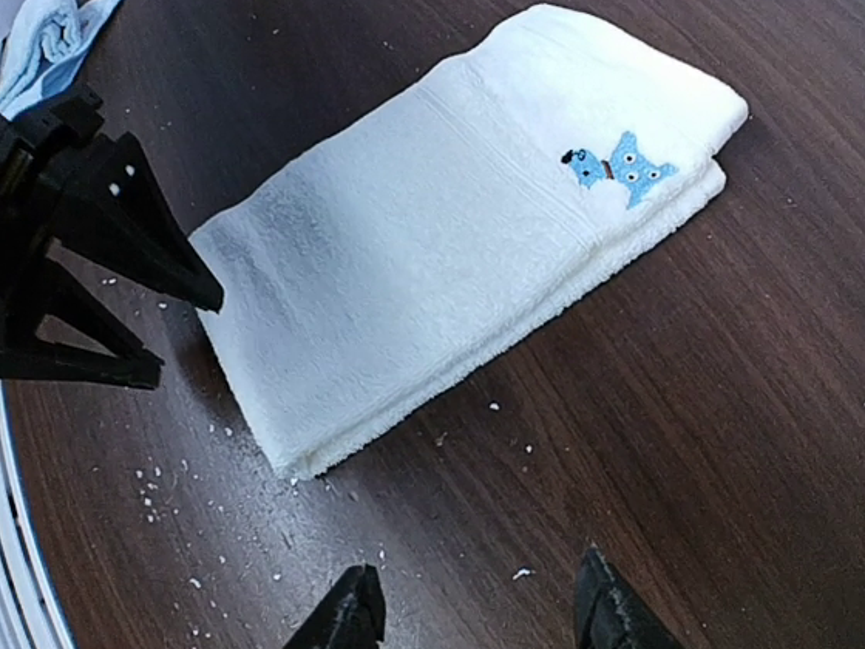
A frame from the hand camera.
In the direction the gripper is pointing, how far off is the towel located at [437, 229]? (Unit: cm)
Around 15.2 centimetres
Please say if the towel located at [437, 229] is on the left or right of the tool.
Left
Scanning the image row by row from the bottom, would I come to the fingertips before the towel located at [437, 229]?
Yes
